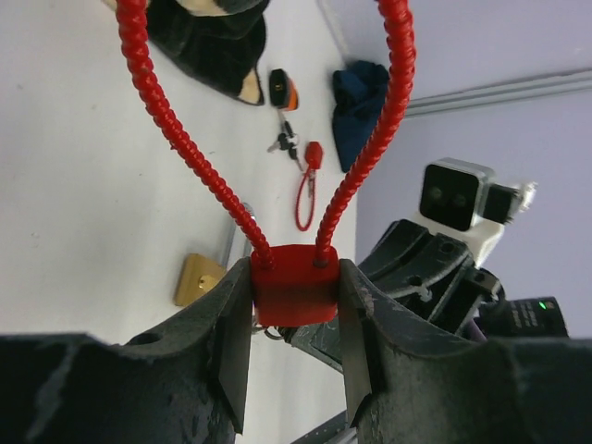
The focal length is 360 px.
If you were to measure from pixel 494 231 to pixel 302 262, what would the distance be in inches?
6.37

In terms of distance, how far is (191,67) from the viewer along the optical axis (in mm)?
307

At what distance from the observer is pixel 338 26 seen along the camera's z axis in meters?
0.683

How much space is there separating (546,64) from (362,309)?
2.861ft

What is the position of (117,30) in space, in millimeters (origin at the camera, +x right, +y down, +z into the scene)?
(-131, -135, 253)

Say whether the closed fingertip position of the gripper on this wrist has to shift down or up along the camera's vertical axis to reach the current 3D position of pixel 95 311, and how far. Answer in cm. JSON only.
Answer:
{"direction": "down", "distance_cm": 3.9}

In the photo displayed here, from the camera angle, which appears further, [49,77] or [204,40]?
[204,40]

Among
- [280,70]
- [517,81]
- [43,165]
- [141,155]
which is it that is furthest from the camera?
[517,81]

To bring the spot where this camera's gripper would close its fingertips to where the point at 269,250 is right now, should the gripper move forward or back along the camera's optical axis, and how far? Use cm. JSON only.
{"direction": "back", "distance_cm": 2.0}

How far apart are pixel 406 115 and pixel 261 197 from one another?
1.971ft

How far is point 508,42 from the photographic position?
68.4 cm

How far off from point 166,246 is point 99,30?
15.9 centimetres

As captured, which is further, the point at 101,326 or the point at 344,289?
the point at 101,326

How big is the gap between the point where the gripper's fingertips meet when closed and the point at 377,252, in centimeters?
8.8

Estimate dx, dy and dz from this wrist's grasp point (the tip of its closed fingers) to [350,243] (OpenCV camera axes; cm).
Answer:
(10.5, 2.8, 61.5)

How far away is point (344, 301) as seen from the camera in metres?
0.118

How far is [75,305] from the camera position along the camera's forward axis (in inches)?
8.55

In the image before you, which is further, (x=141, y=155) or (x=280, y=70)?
(x=280, y=70)

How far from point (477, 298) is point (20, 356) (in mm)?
225

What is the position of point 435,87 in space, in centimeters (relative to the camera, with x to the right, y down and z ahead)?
(31.1, -31.2, 83.6)

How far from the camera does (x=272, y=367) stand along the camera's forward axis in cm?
43.8

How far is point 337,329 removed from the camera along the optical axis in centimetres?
17.6

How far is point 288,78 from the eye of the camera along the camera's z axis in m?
0.460

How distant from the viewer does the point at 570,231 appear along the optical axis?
0.681m

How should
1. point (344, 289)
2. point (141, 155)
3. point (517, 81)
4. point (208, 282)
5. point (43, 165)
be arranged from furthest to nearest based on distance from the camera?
point (517, 81) > point (208, 282) > point (141, 155) > point (43, 165) > point (344, 289)

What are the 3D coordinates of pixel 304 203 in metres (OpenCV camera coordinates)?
(0.005, -0.026, 0.547)

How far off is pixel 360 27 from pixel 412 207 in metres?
0.394
